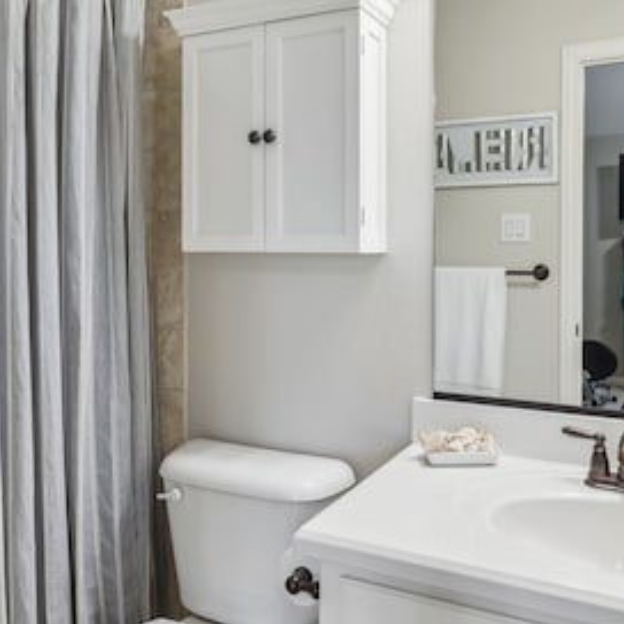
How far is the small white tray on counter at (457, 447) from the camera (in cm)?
136.4
